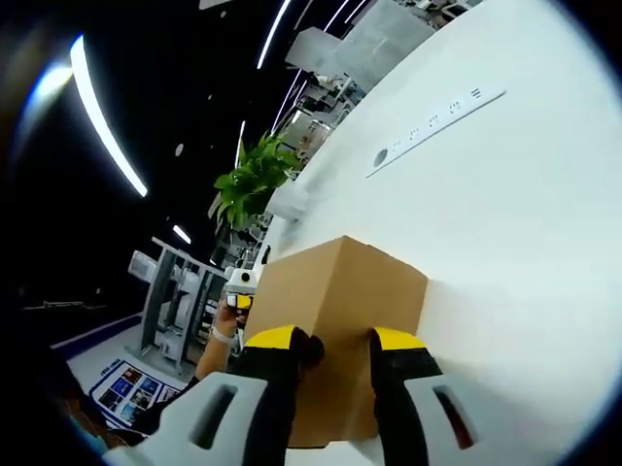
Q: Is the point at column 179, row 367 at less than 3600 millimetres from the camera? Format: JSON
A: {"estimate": true}
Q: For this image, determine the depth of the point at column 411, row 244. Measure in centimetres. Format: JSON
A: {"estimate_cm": 20.7}
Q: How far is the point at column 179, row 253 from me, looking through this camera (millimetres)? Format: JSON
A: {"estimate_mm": 1843}
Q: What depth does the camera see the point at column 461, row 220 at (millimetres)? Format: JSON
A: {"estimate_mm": 156}
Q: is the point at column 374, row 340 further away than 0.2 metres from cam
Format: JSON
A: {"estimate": false}
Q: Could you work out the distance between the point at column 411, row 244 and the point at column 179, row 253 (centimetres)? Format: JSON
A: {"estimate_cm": 237.2}
